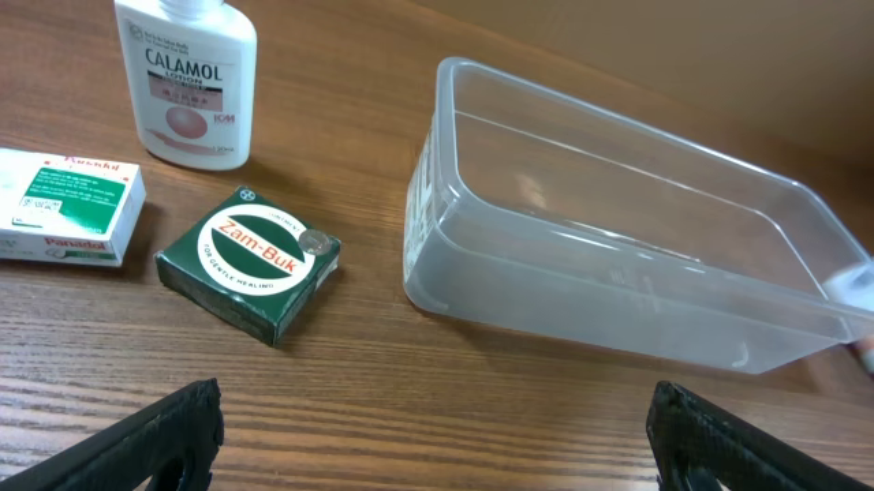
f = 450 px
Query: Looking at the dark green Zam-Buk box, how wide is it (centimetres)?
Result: It measures about 7 centimeters.
